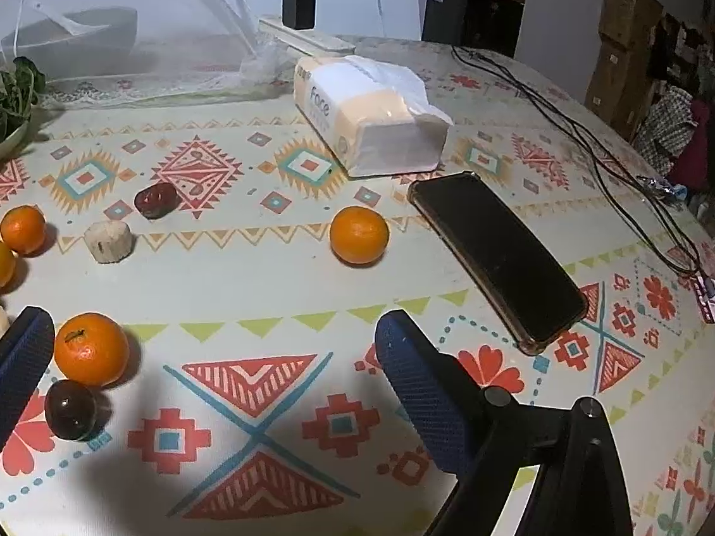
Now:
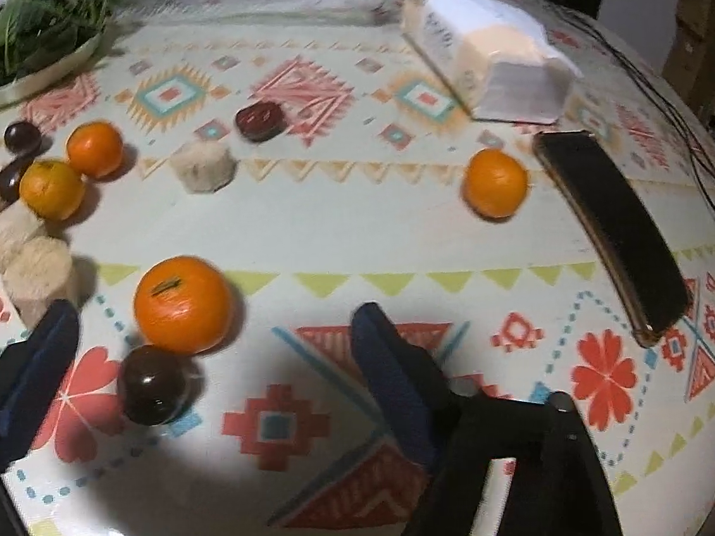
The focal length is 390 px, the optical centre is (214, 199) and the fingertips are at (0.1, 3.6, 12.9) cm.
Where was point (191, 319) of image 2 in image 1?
[93, 359]
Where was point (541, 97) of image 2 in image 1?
[417, 149]
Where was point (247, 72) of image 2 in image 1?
[151, 154]
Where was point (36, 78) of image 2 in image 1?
out of view
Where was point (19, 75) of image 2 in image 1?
out of view
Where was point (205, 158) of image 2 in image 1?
[108, 236]
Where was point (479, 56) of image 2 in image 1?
[349, 123]
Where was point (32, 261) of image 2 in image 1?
out of view
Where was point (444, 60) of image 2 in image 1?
[324, 128]
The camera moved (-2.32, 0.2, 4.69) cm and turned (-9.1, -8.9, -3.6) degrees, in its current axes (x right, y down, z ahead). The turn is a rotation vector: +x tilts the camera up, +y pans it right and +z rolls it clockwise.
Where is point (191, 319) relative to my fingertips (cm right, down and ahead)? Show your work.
Match in image 1: (93, 359)
Lens distortion: too large to triangulate
Estimated depth ~ 12.3 cm
Right of the camera = (x - centre x) * depth / focal length = (191 - 214) * 12.3 / 390 = -0.7 cm
Down from the camera = (y - centre y) * depth / focal length = (319 - 199) * 12.3 / 390 = 3.8 cm
Offset = (right, down, depth) - fingertips = (-0.7, 3.8, 12.3) - (0.1, 3.6, 12.9) = (-0.8, 0.2, -0.6) cm
Would closing now pinch that exact spot? yes
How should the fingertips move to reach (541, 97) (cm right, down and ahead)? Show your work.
Match in image 1: (417, 149)
Lens distortion: too large to triangulate
Estimated depth ~ 19.1 cm
Right of the camera ~ 22.6 cm
Down from the camera ~ -7.0 cm
Offset = (right, down, depth) - fingertips = (22.6, -7.0, 19.1) - (0.1, 3.6, 12.9) = (22.5, -10.6, 6.2) cm
Would closing now pinch that exact spot? no
